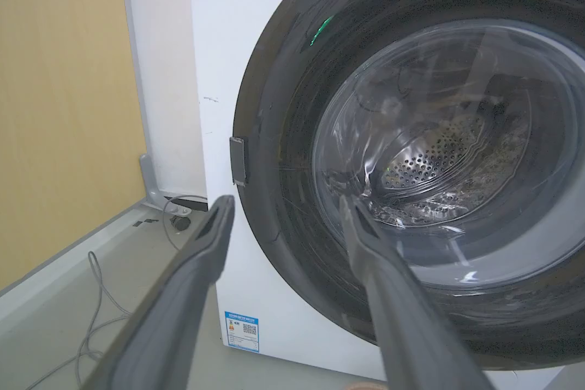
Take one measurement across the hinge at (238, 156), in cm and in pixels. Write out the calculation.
Physical size ≈ 6.1 cm
Opposite edges: (238, 136), (240, 185)
Size in pixels = √((240 − 238)² + (185 − 136)²) = 49 px
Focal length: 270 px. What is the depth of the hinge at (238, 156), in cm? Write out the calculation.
Depth = focal length × physical size / size in pixels = 270 × 6.1 / 49 = 33.6 cm
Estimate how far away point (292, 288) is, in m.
0.410
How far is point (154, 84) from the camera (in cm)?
90.5
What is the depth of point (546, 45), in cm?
25.1
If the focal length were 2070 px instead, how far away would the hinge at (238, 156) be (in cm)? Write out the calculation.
Depth = focal length × physical size / size in pixels = 2070 × 6.1 / 49 = 257.7 cm
